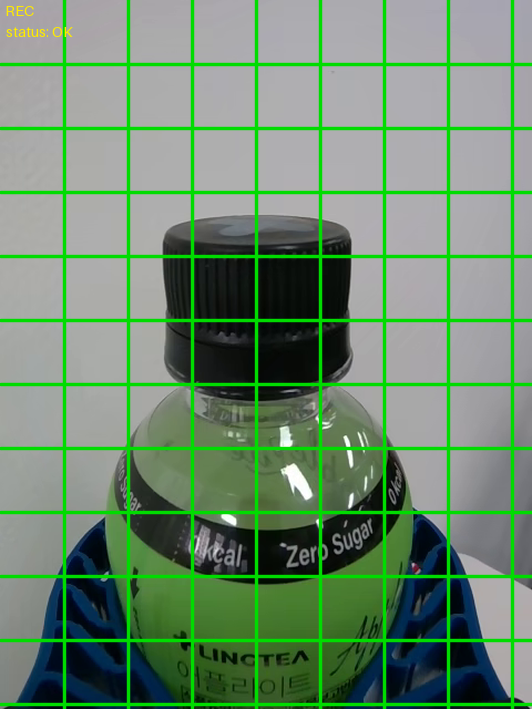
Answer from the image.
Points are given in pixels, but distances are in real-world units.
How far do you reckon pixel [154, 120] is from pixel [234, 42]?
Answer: Best guess: 0.06 m.
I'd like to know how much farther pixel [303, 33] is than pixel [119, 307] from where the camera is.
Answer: Pixel [303, 33] sits 0.04 m further back.
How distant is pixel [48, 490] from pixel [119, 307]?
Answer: ~0.09 m
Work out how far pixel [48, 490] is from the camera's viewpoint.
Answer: That's 0.20 m.
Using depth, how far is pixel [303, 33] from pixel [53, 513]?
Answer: roughly 0.29 m
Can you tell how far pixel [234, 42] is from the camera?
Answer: About 0.22 m from the camera.
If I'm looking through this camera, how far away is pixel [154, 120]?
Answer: Approximately 0.20 m.
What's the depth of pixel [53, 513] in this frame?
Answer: Close to 0.20 m.
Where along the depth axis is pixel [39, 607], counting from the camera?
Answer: About 0.21 m.
